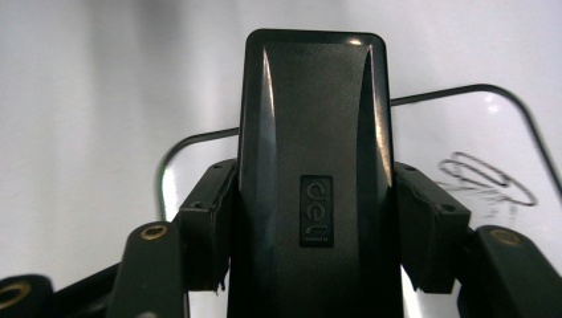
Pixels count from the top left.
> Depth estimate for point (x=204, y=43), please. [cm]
13.7 centimeters.
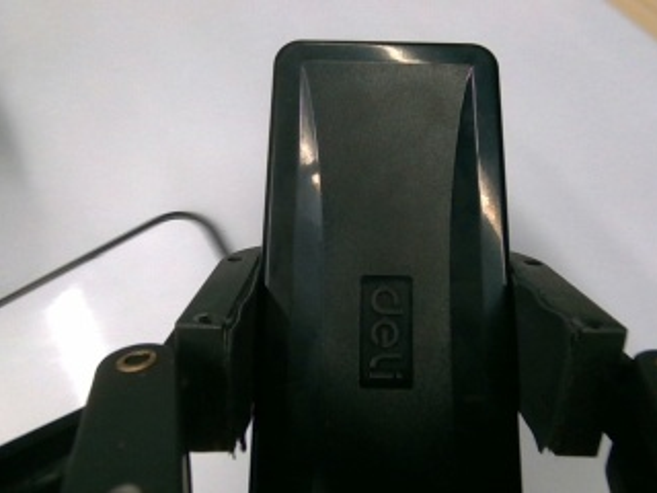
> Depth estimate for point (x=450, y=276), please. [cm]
7.8 centimeters.
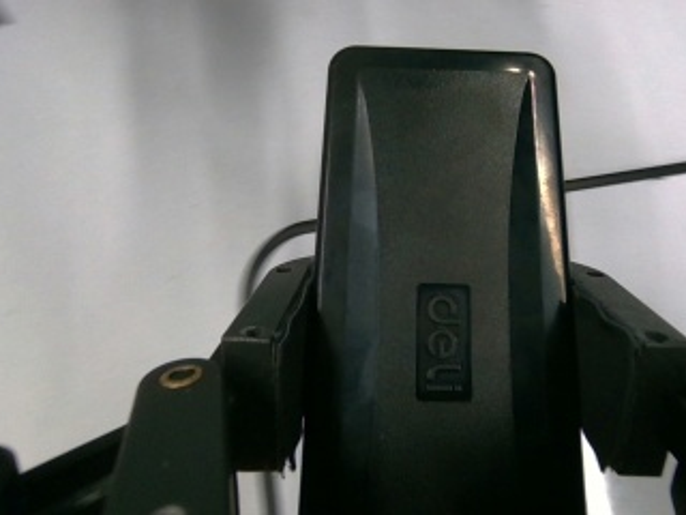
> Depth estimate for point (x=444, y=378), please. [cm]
7.3 centimeters.
